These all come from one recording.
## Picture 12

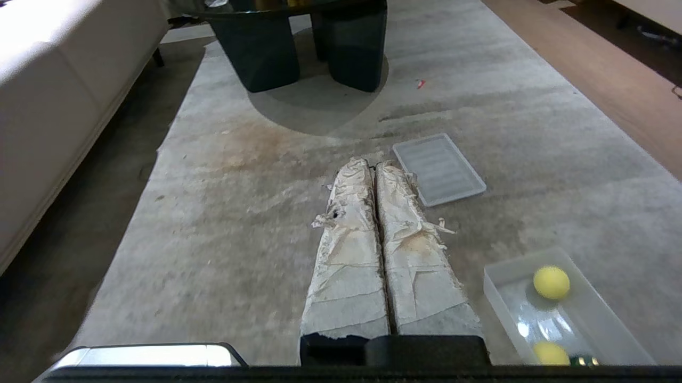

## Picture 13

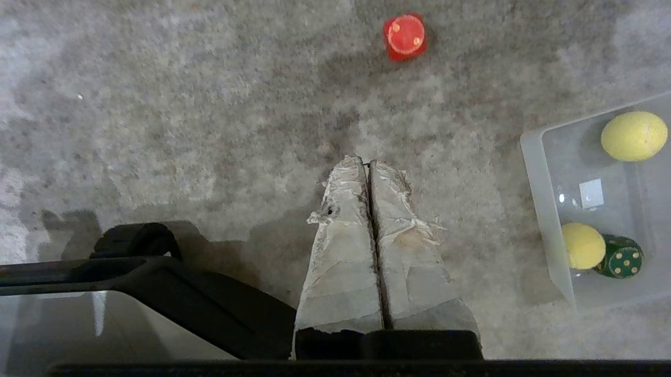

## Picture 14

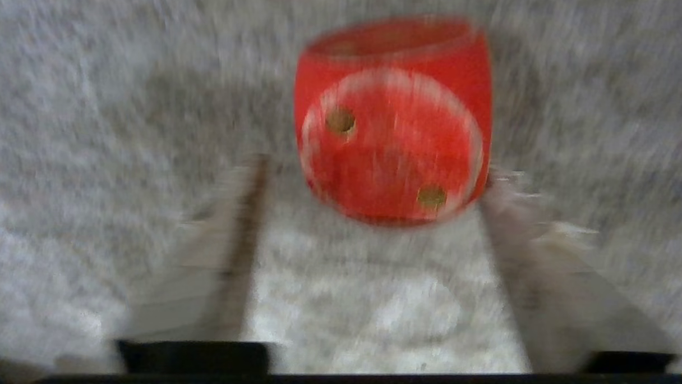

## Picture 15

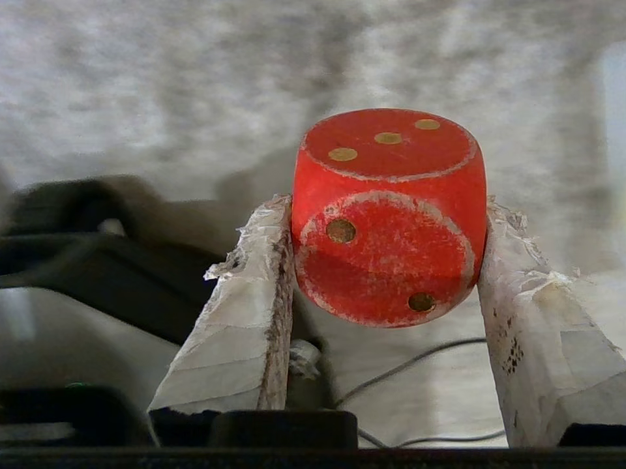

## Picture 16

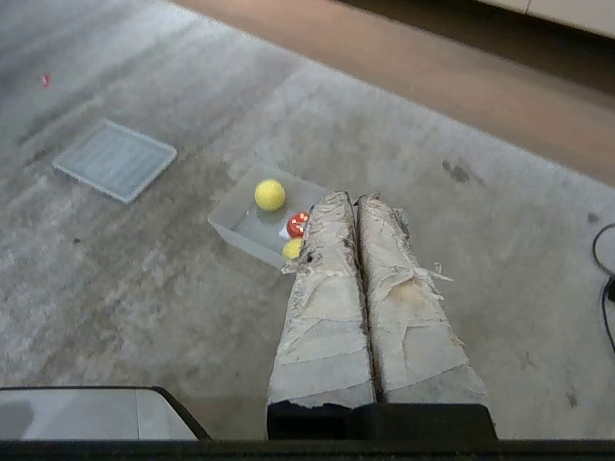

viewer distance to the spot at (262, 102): 112.4 cm
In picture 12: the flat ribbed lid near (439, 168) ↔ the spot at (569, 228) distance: 36.3 cm
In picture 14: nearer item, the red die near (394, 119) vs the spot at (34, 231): the red die near (394, 119)
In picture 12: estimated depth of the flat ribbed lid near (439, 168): 101.4 cm
